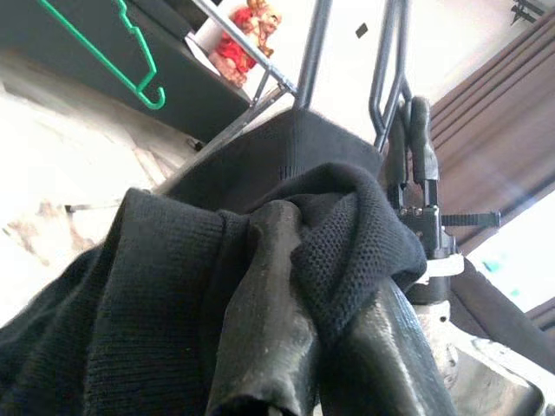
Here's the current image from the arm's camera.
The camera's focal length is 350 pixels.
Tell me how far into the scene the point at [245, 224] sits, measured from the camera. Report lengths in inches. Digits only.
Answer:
3.7
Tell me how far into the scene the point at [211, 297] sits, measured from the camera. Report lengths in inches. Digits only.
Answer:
3.2
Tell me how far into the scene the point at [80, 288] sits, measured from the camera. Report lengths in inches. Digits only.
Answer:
3.2
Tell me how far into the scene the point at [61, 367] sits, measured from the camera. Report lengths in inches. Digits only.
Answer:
2.9
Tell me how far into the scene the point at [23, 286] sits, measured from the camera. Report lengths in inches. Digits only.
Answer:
33.1
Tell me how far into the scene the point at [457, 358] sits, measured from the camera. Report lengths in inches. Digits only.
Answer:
10.0
